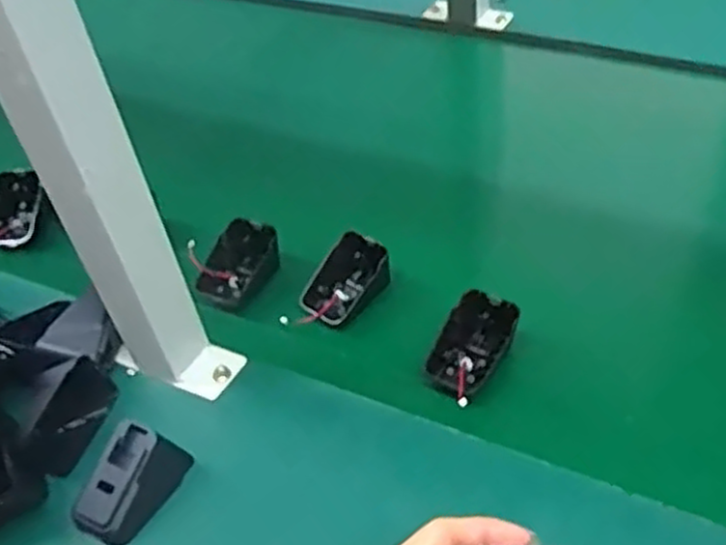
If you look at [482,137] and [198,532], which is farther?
[482,137]

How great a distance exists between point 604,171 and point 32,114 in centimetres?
57.8

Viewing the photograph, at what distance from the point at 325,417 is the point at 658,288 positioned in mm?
469

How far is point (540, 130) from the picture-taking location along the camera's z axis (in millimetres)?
817

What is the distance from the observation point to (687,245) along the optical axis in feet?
2.60

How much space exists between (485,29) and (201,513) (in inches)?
25.30

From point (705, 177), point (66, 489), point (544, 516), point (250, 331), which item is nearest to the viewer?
point (544, 516)

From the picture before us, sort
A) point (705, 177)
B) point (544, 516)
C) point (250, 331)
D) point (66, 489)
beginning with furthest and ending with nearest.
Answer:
1. point (705, 177)
2. point (250, 331)
3. point (66, 489)
4. point (544, 516)

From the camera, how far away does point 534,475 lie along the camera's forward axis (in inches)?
18.13

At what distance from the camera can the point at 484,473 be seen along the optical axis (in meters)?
0.47

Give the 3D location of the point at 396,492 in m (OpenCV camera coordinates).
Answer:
(0.021, 0.136, 0.470)

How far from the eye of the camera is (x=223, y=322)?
0.61m

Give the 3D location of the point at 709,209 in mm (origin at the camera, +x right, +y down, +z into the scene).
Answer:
(365, -67, 778)

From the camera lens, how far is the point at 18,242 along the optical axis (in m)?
0.68

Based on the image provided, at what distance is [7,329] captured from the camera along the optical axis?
1.807 ft

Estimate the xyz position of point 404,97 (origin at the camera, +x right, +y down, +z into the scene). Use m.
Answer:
(0.047, -0.192, 0.840)

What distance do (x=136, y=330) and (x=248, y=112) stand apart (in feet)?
1.22

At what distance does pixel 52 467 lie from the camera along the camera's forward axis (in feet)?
1.66

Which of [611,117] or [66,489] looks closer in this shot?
[66,489]

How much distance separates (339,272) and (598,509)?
0.859ft

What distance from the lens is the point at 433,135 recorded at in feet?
2.71

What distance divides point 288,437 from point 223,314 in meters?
0.14

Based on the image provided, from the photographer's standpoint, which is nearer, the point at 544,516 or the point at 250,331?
the point at 544,516
